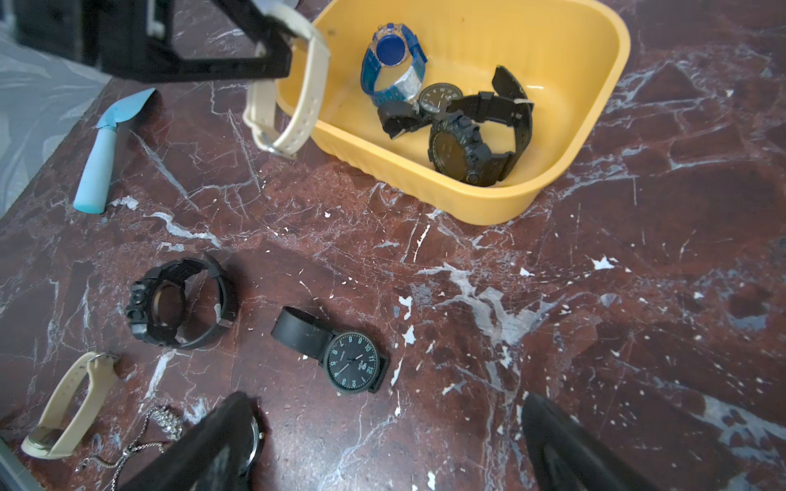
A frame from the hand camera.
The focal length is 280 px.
Q1. Would the cream strap at (94, 365) mostly fit inside a crop of the image's right half?
A1. No

Q2. To drag a selection box from the center of the black watch at (156, 307) to the center of the blue watch at (394, 46) in top-origin pixel coordinates, would the y displacement be negative or positive?
A2. Negative

Q3. Cropping in from just one edge, from which edge, bottom or top, would the cream strap at (94, 365) survive longer than the blue watch at (394, 46)?
A3. Top

